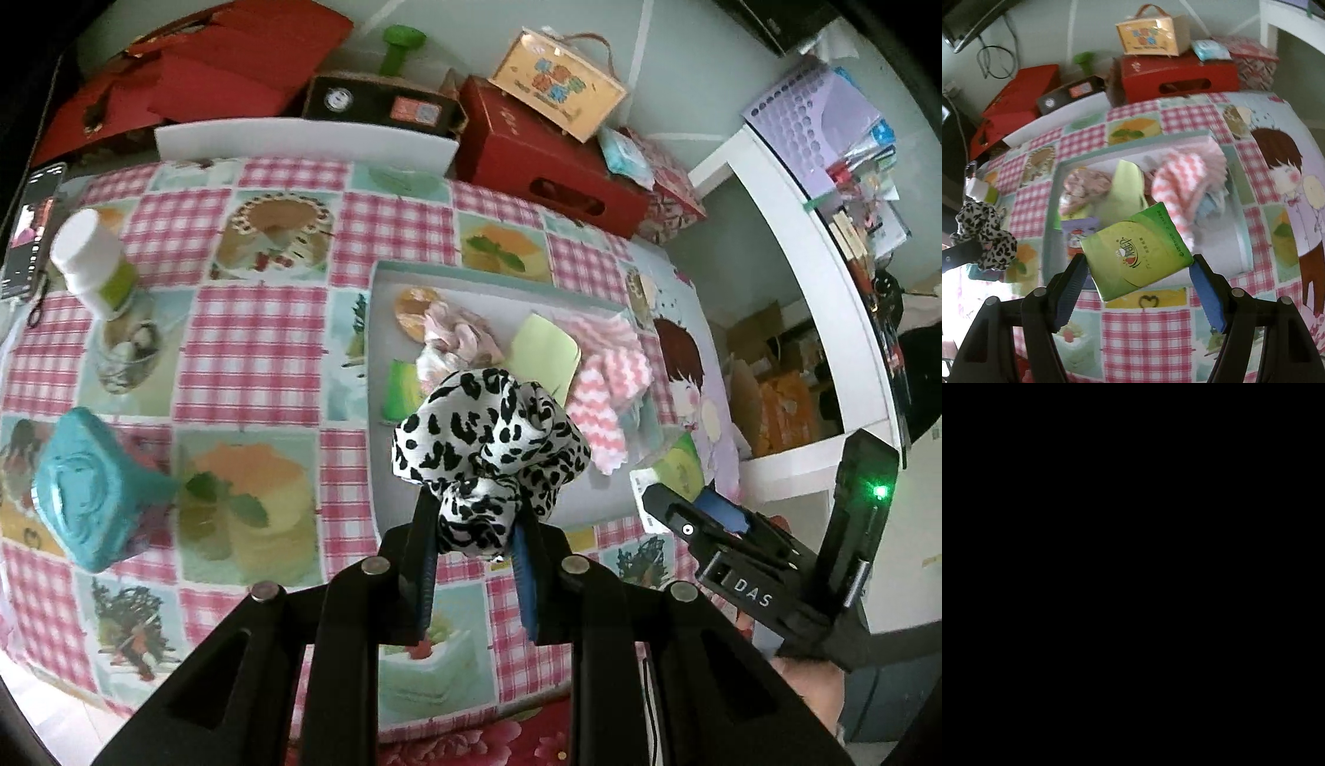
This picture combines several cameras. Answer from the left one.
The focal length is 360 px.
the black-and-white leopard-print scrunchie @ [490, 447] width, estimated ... 4.5 cm
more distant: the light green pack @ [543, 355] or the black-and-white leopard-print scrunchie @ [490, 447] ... the light green pack
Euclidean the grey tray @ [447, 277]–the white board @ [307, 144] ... 26.0 cm
